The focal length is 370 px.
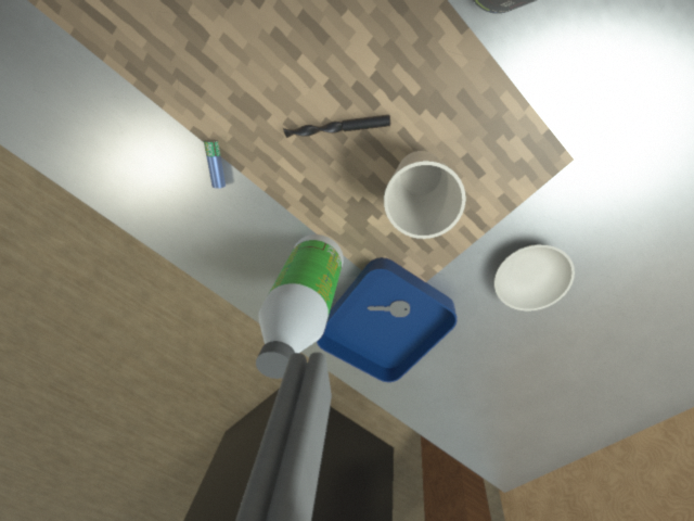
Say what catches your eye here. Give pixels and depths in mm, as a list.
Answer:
- tray (383, 331): 510 mm
- battery (215, 163): 412 mm
- cup (424, 197): 400 mm
- bottle (298, 302): 339 mm
- bowl (534, 277): 436 mm

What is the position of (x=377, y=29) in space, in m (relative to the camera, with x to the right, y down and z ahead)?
(0.031, -0.214, 0.338)

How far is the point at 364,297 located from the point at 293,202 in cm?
15.4

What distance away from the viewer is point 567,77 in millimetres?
331

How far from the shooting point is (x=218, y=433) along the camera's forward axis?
2015 mm

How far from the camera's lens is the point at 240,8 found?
1.144 ft

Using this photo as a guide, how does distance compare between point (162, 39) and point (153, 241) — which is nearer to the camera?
point (162, 39)

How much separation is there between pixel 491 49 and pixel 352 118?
0.147 metres

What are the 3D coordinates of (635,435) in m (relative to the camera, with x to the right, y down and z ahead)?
(0.481, 0.292, 0.552)

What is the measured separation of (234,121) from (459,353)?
0.415 m

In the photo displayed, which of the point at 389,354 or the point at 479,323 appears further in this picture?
the point at 389,354

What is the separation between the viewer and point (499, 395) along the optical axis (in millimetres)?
549

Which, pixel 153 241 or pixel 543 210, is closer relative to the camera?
pixel 543 210

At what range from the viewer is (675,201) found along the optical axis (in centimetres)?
37.0

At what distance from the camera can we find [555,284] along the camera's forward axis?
0.429 m

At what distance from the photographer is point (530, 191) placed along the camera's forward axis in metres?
0.389

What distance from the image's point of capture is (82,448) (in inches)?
87.12

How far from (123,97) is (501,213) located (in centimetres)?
42.2
